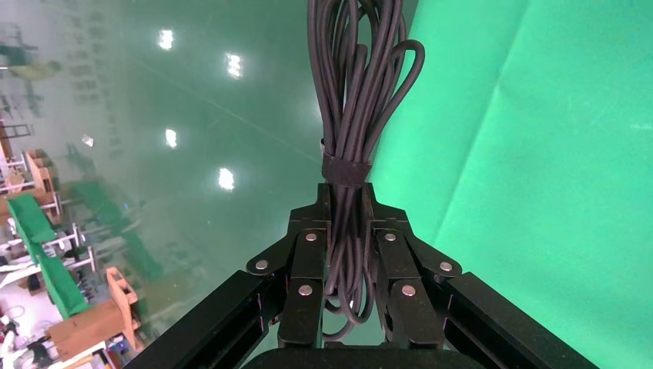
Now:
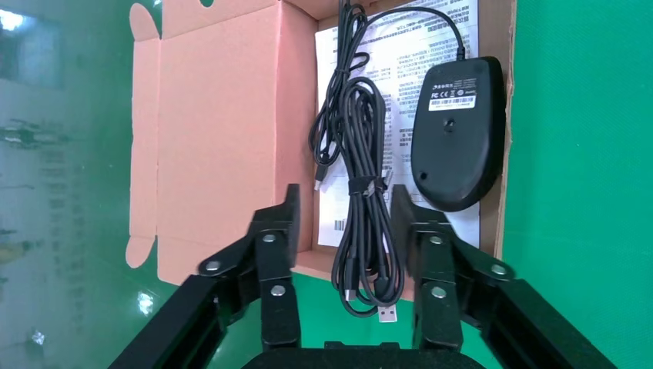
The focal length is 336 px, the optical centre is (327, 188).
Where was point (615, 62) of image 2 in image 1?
out of view
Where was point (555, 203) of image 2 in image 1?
out of view
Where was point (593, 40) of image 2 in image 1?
out of view
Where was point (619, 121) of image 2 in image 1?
out of view
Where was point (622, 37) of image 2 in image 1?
out of view
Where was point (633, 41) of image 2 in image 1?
out of view
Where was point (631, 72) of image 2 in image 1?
out of view
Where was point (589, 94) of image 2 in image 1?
out of view
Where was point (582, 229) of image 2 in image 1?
out of view
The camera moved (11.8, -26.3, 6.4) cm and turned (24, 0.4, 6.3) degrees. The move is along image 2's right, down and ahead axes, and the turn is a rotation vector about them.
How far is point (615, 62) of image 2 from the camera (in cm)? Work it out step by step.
Same point in image 1: out of view, so can't triangulate
Depth ≈ 19.4 cm
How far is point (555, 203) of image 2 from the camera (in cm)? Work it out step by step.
Same point in image 1: out of view, so can't triangulate
Depth ≈ 21.5 cm
